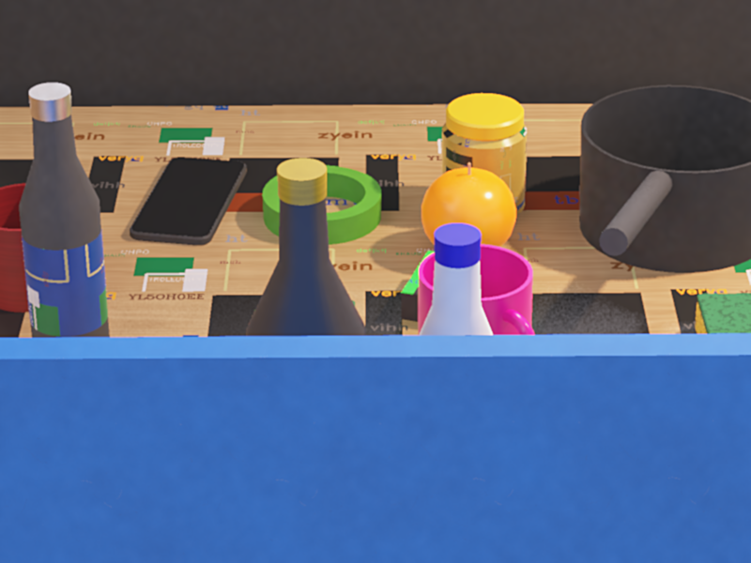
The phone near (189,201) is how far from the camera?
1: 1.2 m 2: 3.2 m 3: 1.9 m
3

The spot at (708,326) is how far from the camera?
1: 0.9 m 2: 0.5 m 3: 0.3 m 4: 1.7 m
4

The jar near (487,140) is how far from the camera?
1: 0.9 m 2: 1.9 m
2

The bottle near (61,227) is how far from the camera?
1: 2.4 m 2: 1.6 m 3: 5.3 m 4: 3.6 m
2

